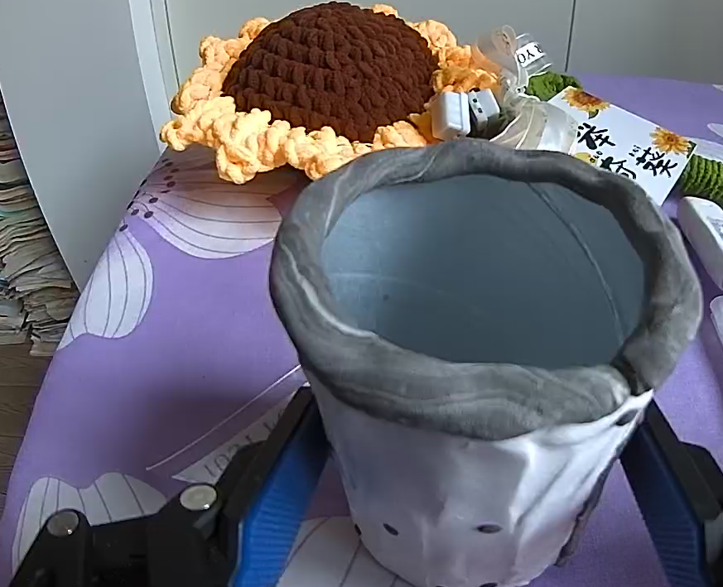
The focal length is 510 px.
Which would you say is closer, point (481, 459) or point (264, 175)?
point (481, 459)

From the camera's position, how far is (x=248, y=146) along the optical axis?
236 millimetres

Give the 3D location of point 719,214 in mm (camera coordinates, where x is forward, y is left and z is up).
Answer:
(206, -177, 39)

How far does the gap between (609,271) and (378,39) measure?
0.737ft

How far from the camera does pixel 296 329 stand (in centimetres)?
7.1

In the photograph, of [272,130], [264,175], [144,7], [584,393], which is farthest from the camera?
[144,7]

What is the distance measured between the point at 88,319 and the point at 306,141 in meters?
0.137

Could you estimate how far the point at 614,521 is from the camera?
0.425 ft

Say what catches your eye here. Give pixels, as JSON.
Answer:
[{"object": "grey fabric pen pot", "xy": [478, 355]}]

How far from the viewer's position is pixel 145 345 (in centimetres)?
20.5

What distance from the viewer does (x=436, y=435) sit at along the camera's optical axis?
0.209 ft

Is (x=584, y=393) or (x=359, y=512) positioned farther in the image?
(x=359, y=512)

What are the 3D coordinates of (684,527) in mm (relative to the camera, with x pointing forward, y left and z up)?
(66, -51, -41)

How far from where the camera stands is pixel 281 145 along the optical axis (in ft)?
0.769

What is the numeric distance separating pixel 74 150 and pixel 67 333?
493 millimetres

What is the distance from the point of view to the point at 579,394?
59 millimetres

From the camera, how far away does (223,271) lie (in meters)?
0.237

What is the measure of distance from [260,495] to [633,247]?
0.263 feet
